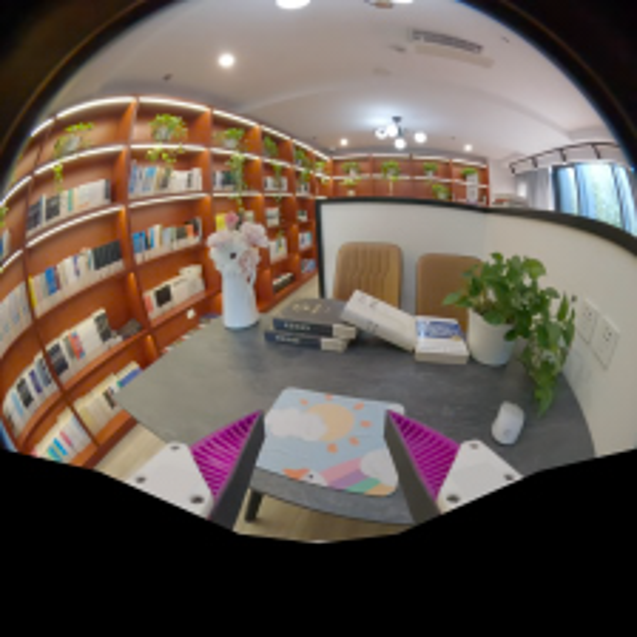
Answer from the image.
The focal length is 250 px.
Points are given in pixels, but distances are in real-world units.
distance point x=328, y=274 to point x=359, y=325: 1.16 metres.
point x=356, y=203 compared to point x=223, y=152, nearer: Point x=356, y=203.
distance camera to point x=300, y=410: 0.45 metres.
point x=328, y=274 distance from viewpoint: 1.74 metres.
